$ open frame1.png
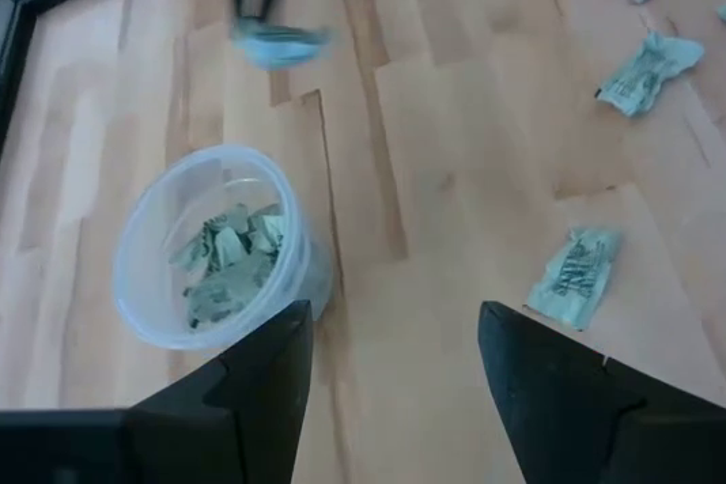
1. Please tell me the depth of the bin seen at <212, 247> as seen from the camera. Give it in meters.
~0.246 metres.
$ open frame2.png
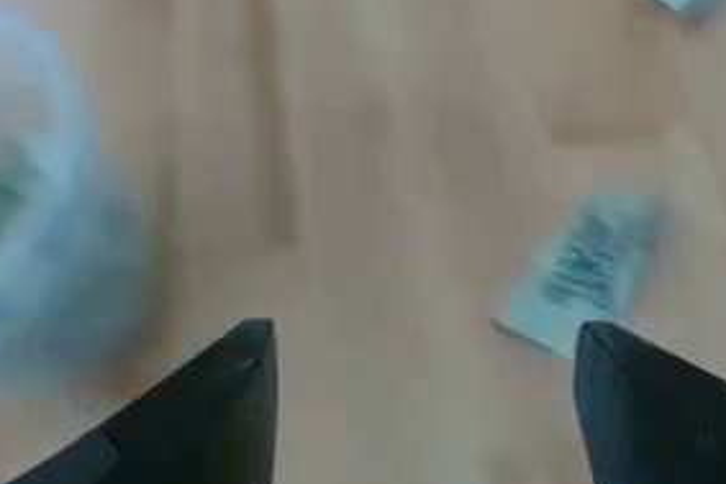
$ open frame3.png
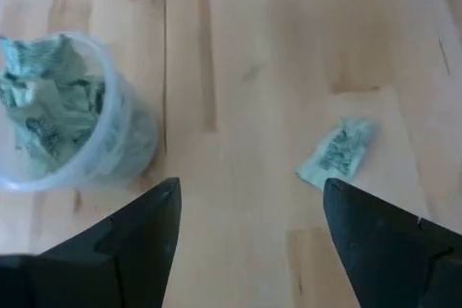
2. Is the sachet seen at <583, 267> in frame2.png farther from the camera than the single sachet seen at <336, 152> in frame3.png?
Yes.
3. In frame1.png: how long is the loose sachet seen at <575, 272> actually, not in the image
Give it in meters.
~0.055 metres.
